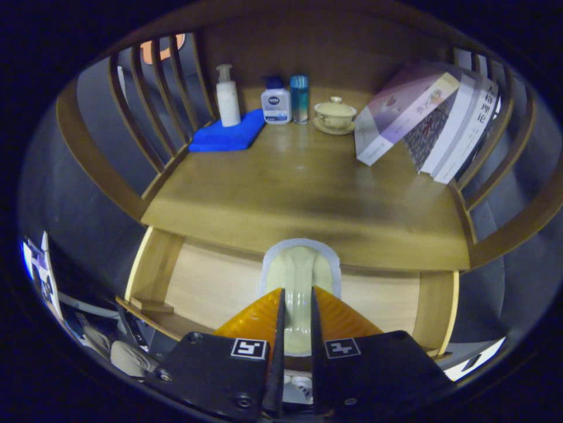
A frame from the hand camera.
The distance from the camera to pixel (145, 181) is 90.4 centimeters.
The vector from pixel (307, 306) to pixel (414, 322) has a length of 26.5 centimeters.
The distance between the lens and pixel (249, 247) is 22.5 centimeters.
